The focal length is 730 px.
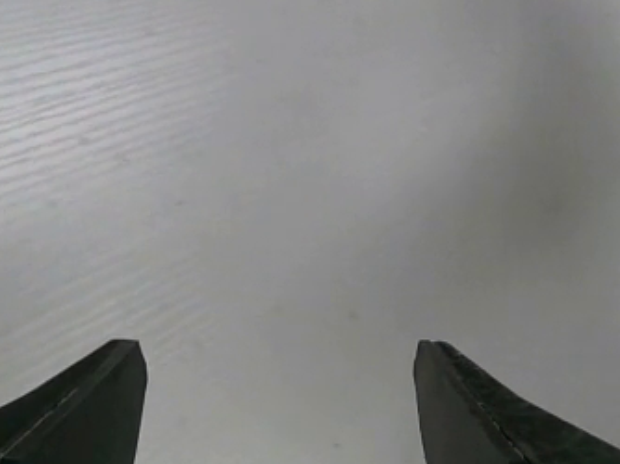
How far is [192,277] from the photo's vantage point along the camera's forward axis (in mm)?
256

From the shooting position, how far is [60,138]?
242 millimetres

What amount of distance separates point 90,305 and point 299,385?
0.273ft

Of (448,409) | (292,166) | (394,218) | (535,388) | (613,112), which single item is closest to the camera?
(448,409)

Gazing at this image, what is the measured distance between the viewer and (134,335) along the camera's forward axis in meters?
0.24

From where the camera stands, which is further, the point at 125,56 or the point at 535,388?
the point at 535,388

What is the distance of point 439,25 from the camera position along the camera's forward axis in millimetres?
351

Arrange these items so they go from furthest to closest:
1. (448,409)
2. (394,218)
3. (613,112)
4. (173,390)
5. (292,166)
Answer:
(613,112) > (394,218) > (292,166) > (173,390) > (448,409)

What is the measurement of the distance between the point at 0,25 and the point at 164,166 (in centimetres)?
6.9

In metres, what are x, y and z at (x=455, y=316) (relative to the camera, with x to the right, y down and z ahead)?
(0.064, 0.037, 0.319)

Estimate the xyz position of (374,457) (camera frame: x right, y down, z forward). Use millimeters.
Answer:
(25, 89, 280)

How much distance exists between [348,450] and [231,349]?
62 millimetres

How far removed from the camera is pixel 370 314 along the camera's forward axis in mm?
294

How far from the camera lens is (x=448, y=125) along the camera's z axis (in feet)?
1.12

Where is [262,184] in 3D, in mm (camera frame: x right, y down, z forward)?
(-18, -18, 280)

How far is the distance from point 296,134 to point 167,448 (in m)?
0.13

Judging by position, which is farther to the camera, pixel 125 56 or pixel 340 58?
pixel 340 58

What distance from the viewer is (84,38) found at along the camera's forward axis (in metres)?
0.25

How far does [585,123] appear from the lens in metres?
0.40

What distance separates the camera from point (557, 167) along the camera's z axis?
37.7 centimetres

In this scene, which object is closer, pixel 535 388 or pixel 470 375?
pixel 470 375

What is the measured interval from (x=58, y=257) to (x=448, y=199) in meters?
0.17

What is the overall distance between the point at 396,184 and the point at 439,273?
0.142 ft
